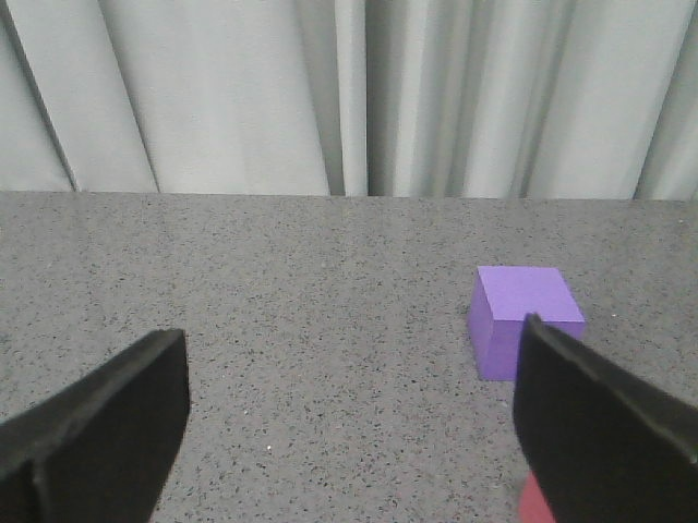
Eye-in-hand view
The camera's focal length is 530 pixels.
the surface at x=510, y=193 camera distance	24.8 inches
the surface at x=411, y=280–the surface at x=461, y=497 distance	8.0 inches
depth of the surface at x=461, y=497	12.5 inches
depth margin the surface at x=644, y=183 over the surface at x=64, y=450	22.0 inches
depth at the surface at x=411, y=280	19.1 inches
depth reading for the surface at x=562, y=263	20.2 inches
